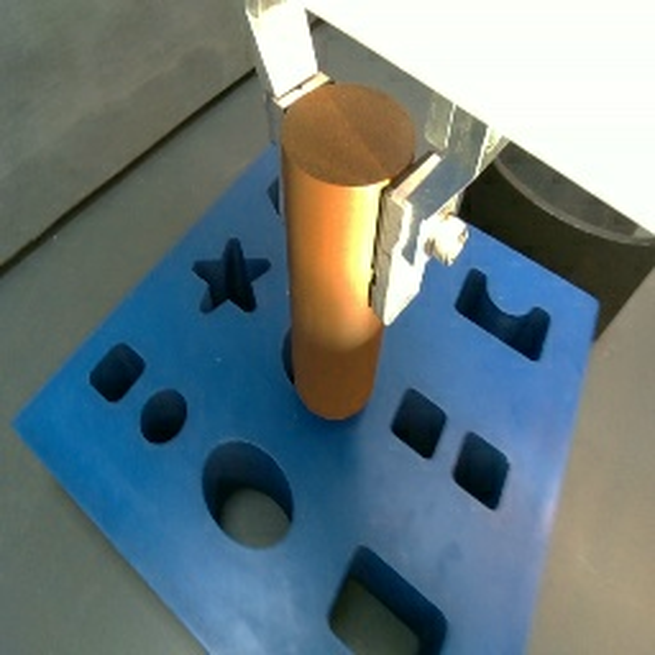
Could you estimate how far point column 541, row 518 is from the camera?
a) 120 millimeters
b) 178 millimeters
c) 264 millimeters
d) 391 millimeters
b)

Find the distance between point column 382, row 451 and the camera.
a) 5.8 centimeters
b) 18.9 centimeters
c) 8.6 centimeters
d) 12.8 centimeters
b)

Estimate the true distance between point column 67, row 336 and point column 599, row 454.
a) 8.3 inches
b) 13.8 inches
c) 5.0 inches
b)

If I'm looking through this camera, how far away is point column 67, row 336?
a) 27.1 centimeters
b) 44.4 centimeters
a)

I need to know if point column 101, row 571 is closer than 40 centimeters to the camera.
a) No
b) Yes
b)

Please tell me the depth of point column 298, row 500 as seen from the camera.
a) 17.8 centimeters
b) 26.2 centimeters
a)

